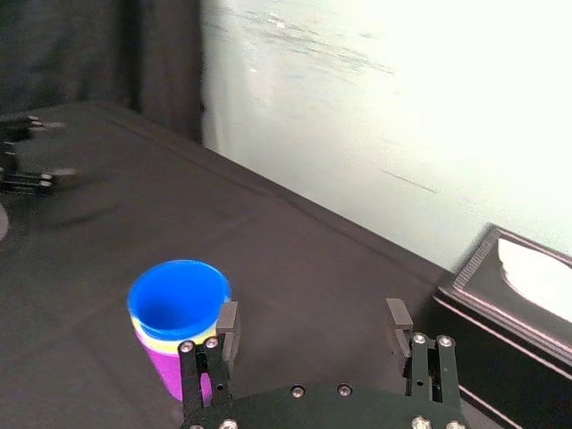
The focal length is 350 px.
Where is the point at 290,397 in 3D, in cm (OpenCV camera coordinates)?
(0.0, 6.1, 12.1)

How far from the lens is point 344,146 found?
0.767m

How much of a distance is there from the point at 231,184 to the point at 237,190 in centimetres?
2.1

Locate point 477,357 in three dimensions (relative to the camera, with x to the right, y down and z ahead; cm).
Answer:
(14.5, 10.6, 26.9)

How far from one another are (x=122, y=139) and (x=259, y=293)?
45.5 centimetres

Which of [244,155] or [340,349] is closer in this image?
[340,349]

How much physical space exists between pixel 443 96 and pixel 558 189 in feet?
0.748

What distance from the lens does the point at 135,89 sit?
2.821ft

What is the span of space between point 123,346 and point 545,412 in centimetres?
33.9

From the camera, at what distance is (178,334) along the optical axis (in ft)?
0.713

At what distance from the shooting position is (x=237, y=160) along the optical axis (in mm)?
1055

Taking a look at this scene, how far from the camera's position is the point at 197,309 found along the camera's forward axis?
27.6cm

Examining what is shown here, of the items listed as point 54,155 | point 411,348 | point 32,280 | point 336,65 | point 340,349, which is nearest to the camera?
point 411,348

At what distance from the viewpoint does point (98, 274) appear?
38.2cm

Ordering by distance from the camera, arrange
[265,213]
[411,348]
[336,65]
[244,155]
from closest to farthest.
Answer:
[411,348], [265,213], [336,65], [244,155]

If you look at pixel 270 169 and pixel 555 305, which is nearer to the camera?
pixel 555 305

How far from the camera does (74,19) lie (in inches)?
27.69

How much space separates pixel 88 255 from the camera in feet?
1.331

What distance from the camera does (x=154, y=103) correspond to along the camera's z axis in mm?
901

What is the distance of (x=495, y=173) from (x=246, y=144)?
638mm

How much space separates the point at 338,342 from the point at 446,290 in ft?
0.387

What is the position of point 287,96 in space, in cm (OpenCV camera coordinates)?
(-0.5, -28.8, 82.2)

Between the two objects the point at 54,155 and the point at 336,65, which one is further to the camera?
the point at 336,65
